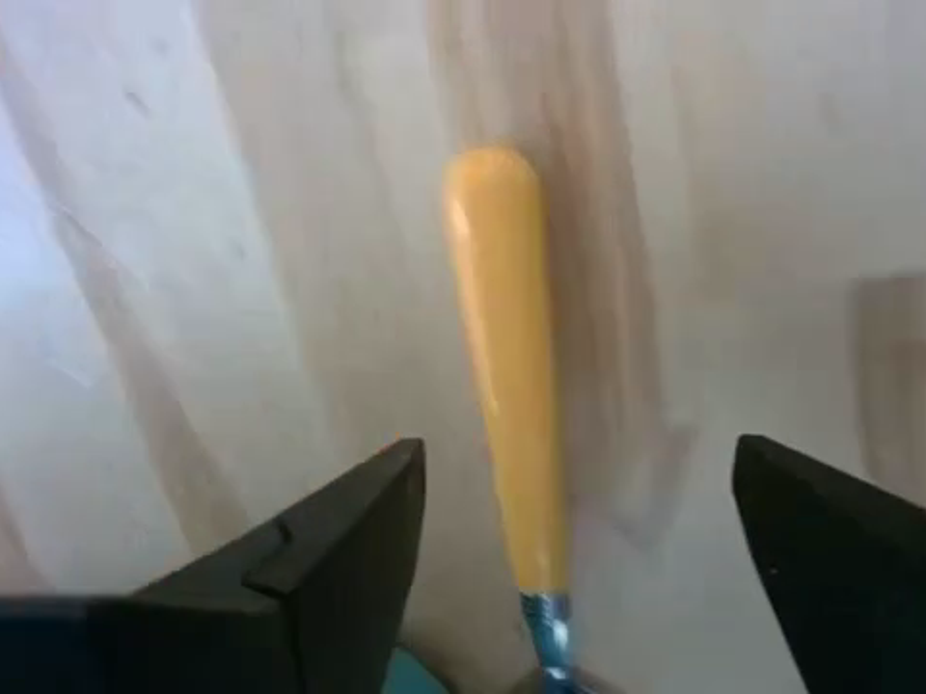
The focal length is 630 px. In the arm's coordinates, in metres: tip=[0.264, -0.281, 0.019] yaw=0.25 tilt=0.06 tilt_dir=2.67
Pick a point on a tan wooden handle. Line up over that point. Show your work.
Tan wooden handle: pixel (494, 209)
Where the gripper would land: (576, 397)
Gap right in the image ≈ -0.016 m
Gap up in the image ≈ 0.041 m
Image right, in the arm's axes = (cos(yaw), sin(yaw)) = (cos(0.25), sin(0.25)) = (0.969, 0.247)
Image up, in the arm's axes = (-sin(yaw), cos(yaw)) = (-0.247, 0.969)
Move = gap right × image right + gap up × image up = -0.016 × (0.969, 0.247) + 0.041 × (-0.247, 0.969) = (-0.026, 0.036) m
New position = tip + move = (0.264, -0.281) + (-0.026, 0.036) = (0.238, -0.245) m
Length of the move = √((-0.026)² + 0.036²) = 0.044 m
Lined up before moving (within 0.02 m)? 0.044 ≥ 0.02, so no
